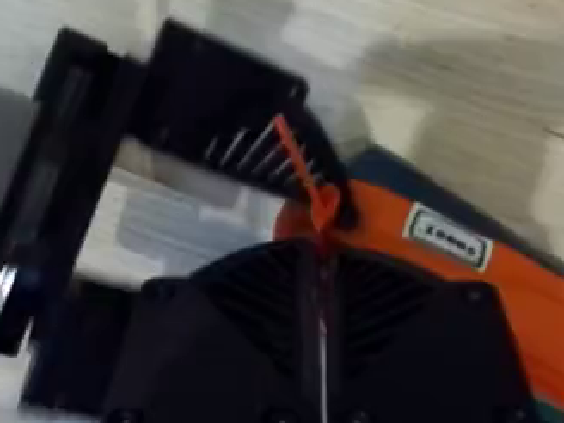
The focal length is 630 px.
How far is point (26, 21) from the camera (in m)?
0.325
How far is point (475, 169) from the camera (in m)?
0.299
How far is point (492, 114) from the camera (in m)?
0.295
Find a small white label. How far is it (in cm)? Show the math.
Location: (447, 238)
Endpoints: (407, 218), (490, 254)
Size in pixels = √((490 − 407)² + (254 − 218)²) = 90 px
True size ≈ 3.3 cm
Distance = focal length × true size / size in pixels = 630 × 3.3 / 90 = 23.1 cm
